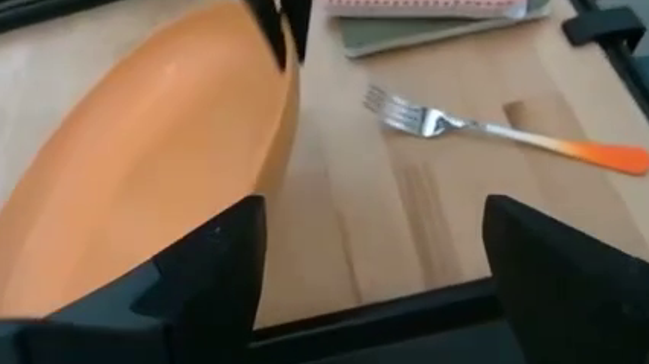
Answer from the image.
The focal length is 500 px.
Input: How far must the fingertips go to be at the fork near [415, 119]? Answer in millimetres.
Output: 282 millimeters in a straight line.
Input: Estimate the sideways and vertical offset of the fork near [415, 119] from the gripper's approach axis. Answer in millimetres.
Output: Move the gripper 53 millimeters right and 61 millimeters down.
